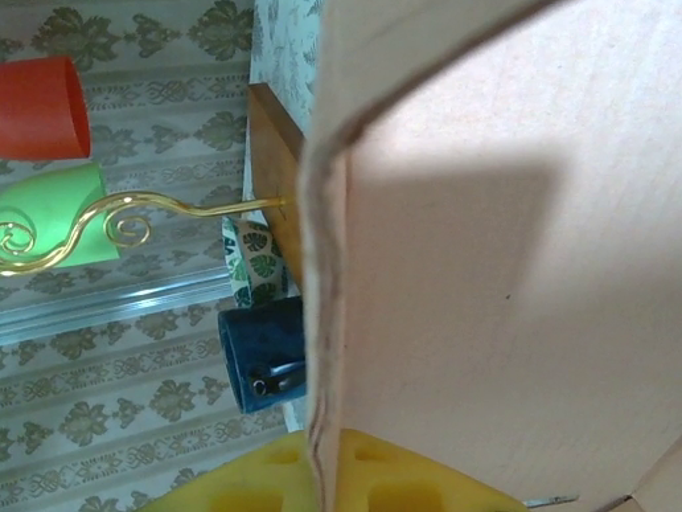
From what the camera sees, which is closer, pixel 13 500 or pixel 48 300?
pixel 13 500

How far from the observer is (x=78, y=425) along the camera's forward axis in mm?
768

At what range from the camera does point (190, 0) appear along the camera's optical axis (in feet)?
1.495

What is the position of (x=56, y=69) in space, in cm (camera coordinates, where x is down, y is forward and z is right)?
(-14.7, 39.6, -22.5)

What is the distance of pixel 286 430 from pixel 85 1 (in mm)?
650

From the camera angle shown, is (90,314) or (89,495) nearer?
(89,495)

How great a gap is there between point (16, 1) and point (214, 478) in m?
0.477

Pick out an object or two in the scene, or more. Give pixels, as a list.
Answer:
- box (526, 274)

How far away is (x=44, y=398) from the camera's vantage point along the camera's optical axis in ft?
2.541

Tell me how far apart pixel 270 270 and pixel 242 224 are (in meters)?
0.054

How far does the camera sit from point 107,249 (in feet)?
1.356

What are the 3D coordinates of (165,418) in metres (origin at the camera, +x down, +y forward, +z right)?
(0.256, 0.798, -0.276)

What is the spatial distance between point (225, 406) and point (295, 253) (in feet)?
1.609

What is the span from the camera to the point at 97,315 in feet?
2.741

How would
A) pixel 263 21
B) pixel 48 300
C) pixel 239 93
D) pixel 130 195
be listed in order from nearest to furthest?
pixel 130 195 → pixel 263 21 → pixel 239 93 → pixel 48 300

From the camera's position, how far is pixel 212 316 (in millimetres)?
896

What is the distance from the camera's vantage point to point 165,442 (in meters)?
0.781

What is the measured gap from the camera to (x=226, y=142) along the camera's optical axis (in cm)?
63.4
